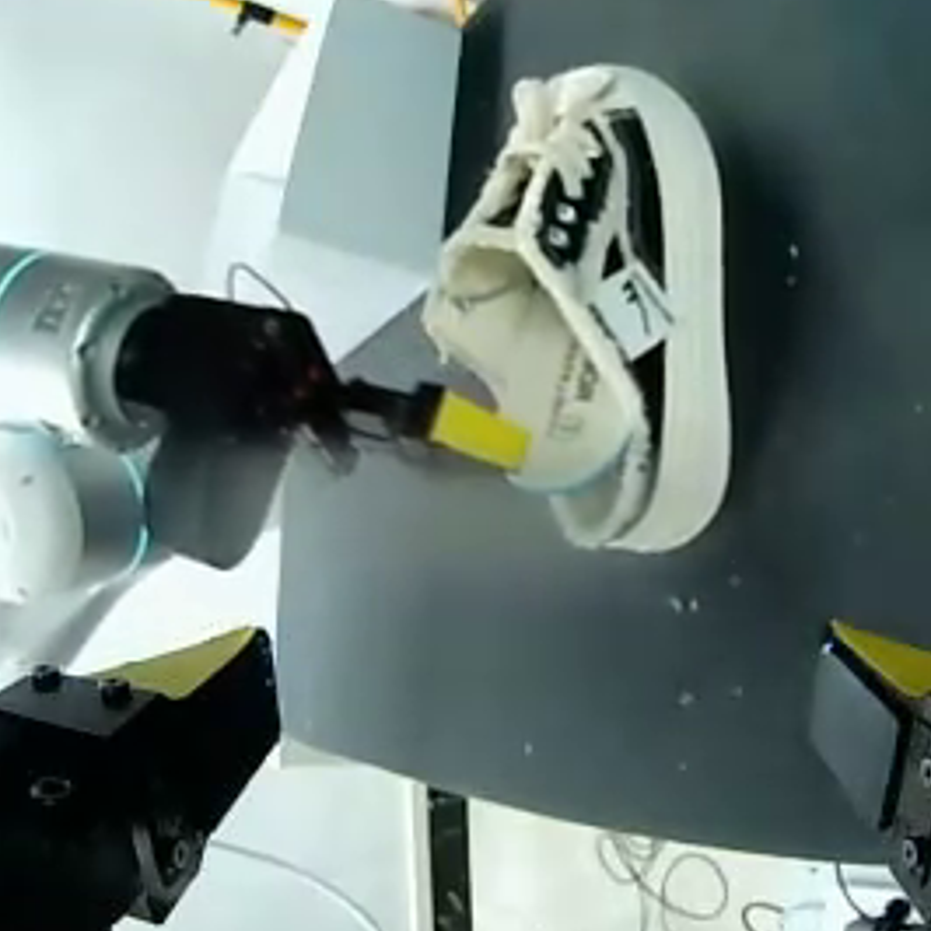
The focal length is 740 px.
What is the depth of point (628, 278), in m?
0.308
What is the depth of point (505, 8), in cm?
62.0
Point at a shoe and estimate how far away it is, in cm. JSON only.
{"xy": [582, 278], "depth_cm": 30.3}
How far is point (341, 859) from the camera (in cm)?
151.9
